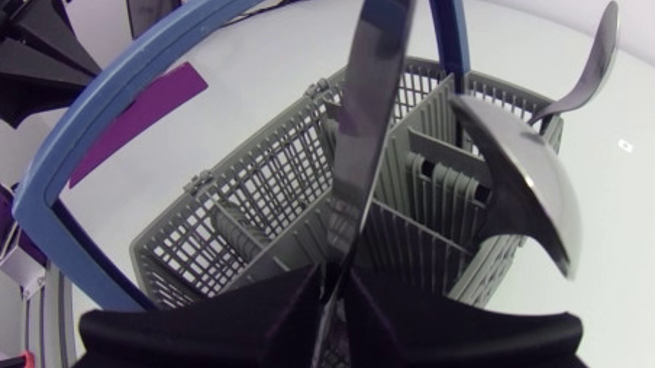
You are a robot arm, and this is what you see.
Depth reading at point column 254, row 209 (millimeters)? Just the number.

212

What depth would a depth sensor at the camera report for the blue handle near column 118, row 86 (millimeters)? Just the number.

67

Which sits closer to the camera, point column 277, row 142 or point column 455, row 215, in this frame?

point column 455, row 215

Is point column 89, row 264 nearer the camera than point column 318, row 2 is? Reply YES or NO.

YES

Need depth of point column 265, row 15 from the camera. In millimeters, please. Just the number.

828

